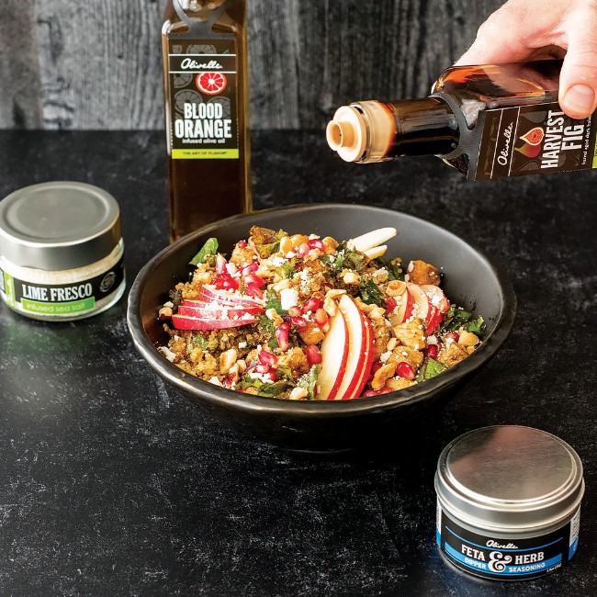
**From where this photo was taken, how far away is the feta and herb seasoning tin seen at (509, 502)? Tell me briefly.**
Close to 27.9 inches.

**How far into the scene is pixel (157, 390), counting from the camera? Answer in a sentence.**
I'd say 34.5 inches.

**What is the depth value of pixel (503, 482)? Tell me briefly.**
Approximately 28.5 inches.

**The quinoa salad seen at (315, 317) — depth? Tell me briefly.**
Estimated at 31.8 inches.

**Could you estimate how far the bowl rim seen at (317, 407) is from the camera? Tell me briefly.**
About 28.8 inches.

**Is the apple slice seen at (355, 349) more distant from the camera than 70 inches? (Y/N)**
N

